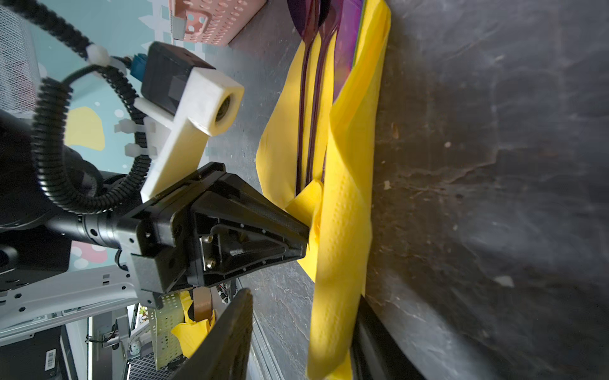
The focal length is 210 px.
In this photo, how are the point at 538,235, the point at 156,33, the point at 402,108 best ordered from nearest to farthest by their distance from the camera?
the point at 538,235
the point at 402,108
the point at 156,33

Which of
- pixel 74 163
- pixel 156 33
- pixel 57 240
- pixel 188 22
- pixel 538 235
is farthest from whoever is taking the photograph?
pixel 156 33

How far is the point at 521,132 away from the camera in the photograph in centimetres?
6.5

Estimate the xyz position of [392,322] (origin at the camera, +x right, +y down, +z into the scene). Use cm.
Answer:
(4.8, 6.8, 11.0)

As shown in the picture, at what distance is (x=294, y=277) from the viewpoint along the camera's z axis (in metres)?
0.20

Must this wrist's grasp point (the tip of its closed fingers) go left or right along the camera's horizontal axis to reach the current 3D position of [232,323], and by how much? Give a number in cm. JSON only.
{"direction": "left", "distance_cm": 2.1}

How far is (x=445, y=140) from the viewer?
8.3 centimetres

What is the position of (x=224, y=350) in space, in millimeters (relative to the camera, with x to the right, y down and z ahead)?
(-22, 47, 63)

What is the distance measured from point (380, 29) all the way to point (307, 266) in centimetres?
14.8

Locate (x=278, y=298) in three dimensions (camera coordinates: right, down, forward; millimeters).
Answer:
(-22, 122, 239)

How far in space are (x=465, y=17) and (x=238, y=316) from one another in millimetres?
128

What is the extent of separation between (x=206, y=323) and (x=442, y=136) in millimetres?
837

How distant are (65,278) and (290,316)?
0.38 m

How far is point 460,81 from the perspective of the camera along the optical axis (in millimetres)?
78

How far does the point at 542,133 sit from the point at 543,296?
1.77 inches

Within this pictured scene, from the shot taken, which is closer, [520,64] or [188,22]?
[520,64]

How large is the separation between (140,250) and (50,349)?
1.04 m

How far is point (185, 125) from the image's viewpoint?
0.12 meters

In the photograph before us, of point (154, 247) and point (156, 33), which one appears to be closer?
point (154, 247)

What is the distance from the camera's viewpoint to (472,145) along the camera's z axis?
0.08m

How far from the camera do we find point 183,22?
23.1 centimetres

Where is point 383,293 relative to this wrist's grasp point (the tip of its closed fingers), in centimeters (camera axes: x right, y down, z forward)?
(4.6, 0.5, 1.9)

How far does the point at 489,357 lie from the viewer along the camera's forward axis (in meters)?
0.07

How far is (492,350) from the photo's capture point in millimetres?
74

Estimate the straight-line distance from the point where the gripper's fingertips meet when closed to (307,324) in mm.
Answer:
114

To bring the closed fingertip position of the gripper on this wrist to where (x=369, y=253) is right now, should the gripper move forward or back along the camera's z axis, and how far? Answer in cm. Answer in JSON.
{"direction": "forward", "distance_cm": 2.5}
